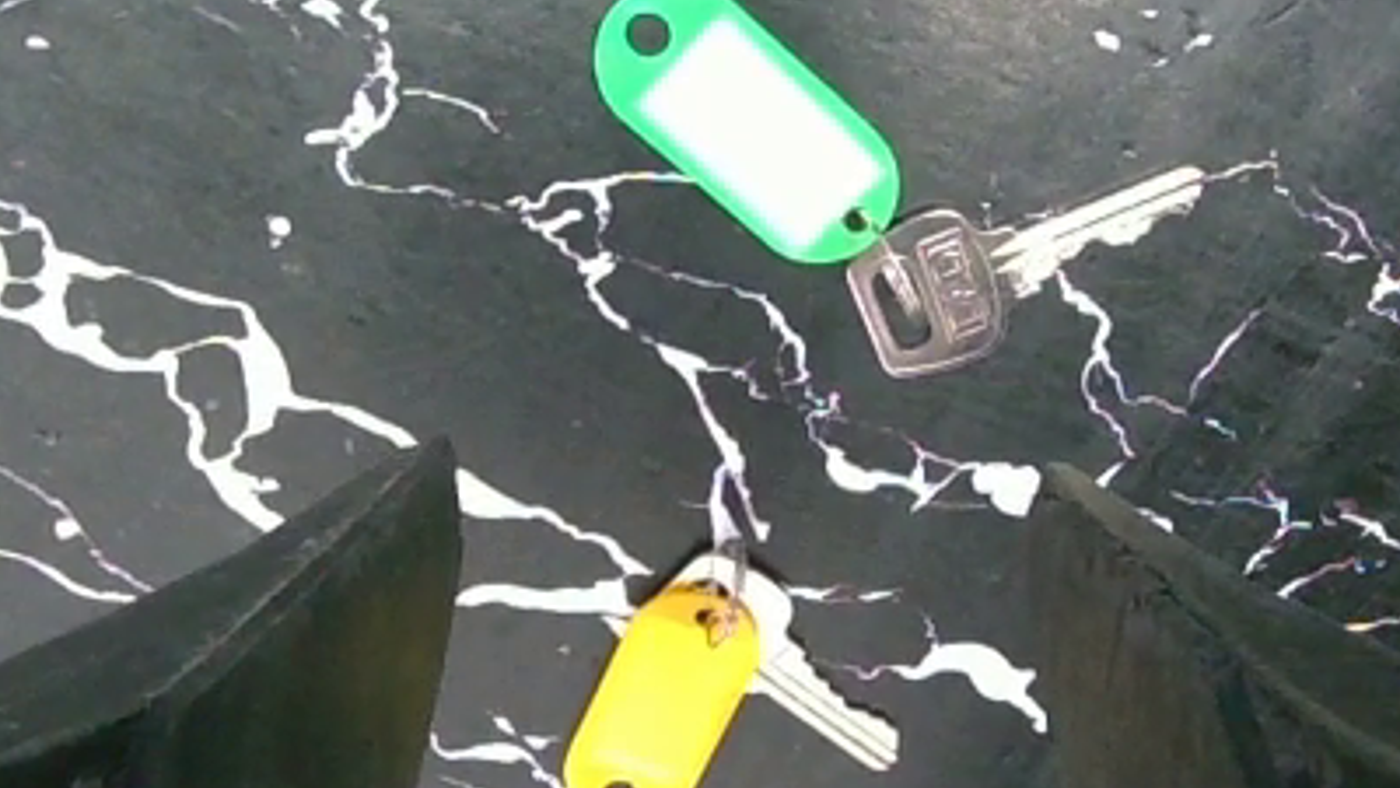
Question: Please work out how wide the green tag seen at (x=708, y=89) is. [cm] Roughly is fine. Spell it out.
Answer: Two centimetres.

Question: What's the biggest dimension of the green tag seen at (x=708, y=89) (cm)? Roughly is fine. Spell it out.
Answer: Five centimetres.

